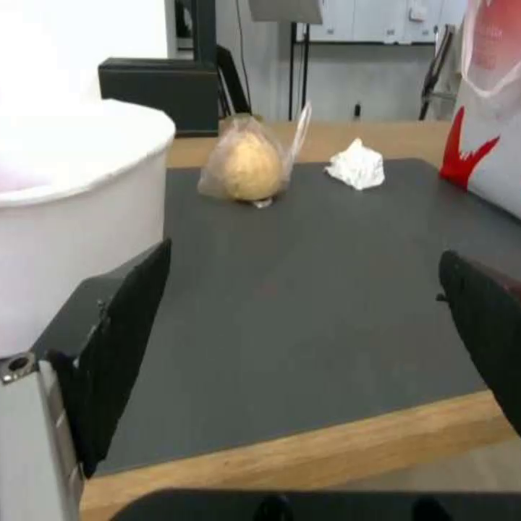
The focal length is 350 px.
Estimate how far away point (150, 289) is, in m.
0.113
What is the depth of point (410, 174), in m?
0.541
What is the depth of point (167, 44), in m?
0.736
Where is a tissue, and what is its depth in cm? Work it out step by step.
Pixel: (357, 165)
Endpoints: (339, 152), (381, 183)
Apparent span = sqrt((381 - 339)**2 + (183 - 152)**2) = 52 px
Actual span ~ 6.9 cm
Distance = focal length * actual span / apparent span = 350 * 6.9 / 52 = 46.4 cm
